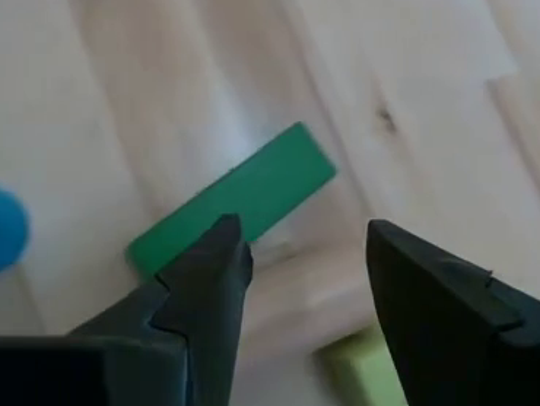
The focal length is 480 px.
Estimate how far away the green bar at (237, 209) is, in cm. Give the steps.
True size ≈ 7.5 cm
Edges: (143, 278), (321, 148)
Size in pixels = sqrt((321 - 143)^2 + (278 - 148)^2) = 220 px
Depth = focal length * true size / size in pixels = 480 * 7.5 / 220 = 16.4 cm
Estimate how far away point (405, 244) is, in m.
0.089
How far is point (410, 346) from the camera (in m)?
0.082
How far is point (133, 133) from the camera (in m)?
0.172
